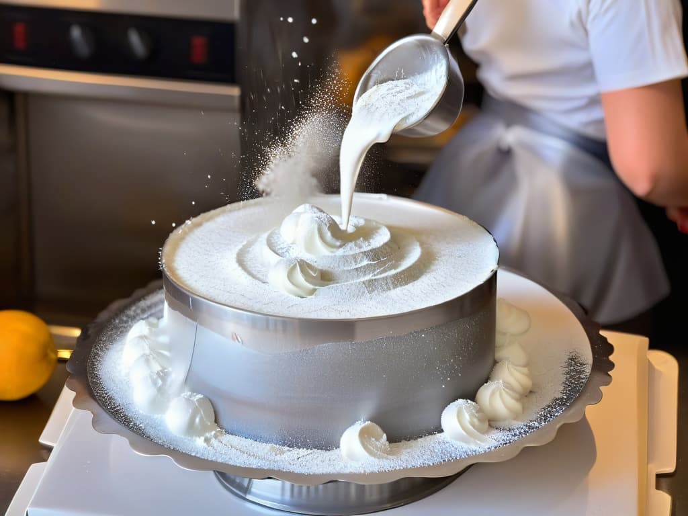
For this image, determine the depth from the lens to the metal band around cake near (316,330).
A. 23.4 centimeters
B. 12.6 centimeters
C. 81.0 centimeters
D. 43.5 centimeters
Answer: C
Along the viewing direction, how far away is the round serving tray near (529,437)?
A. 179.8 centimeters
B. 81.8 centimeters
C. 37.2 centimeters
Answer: B
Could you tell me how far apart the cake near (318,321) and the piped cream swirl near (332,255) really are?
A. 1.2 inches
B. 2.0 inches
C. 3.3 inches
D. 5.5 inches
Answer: C
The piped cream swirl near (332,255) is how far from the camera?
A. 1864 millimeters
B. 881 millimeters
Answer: B
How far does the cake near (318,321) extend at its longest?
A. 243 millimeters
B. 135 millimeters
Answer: A
